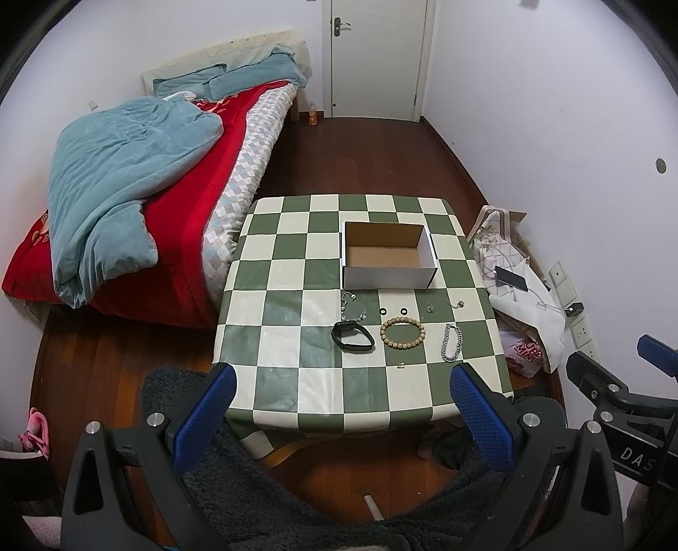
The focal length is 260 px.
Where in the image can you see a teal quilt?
[126, 182]

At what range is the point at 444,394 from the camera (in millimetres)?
410

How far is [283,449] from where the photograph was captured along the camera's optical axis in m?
0.45

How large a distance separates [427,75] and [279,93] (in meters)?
1.46

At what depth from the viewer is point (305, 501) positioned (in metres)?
0.62

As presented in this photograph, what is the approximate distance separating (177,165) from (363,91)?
2.03 m

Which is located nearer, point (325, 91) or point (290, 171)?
point (290, 171)

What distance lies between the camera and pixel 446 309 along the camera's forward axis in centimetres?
50.7

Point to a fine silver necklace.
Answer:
[460,304]

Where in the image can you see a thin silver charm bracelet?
[352, 305]

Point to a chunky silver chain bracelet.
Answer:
(452, 342)

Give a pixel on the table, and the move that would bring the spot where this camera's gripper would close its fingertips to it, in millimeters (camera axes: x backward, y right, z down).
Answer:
(263, 271), offset (-422, -171, -70)

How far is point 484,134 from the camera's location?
1.20m

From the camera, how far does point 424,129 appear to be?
2.07 metres

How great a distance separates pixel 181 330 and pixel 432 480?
1132mm

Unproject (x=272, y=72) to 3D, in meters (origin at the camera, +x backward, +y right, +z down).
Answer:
(-1.439, -0.530, -1.656)

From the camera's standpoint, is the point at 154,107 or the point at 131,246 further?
the point at 154,107

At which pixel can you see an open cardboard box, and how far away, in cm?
[388, 278], 50.6 cm

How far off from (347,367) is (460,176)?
170.9 cm

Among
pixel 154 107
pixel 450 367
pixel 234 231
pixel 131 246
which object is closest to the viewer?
pixel 450 367

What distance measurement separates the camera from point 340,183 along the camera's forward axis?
1.49 metres

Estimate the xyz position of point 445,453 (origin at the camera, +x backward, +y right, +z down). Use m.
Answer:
(-0.528, 0.268, 0.425)

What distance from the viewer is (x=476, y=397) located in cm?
8.4
